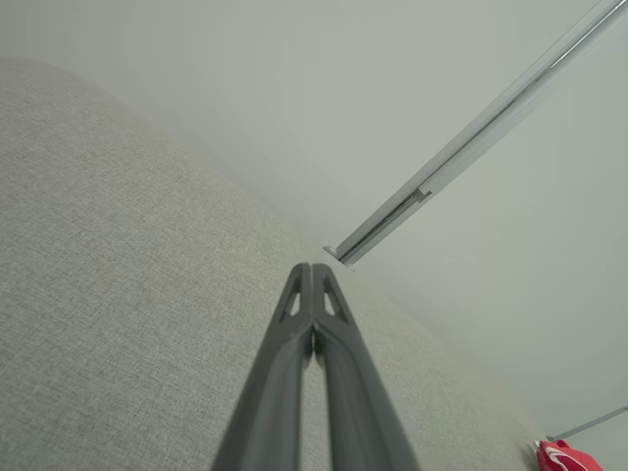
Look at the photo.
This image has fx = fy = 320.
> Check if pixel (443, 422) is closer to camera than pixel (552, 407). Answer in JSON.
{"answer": true}
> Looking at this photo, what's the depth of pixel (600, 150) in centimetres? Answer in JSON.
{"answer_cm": 64.3}
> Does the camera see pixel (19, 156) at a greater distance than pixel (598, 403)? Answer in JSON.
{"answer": false}
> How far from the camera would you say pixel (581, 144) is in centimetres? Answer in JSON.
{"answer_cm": 64.5}
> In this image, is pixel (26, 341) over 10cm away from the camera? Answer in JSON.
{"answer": true}
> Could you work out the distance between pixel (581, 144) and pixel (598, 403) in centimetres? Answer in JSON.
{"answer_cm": 87.8}
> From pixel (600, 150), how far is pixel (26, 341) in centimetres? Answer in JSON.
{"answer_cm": 91.5}
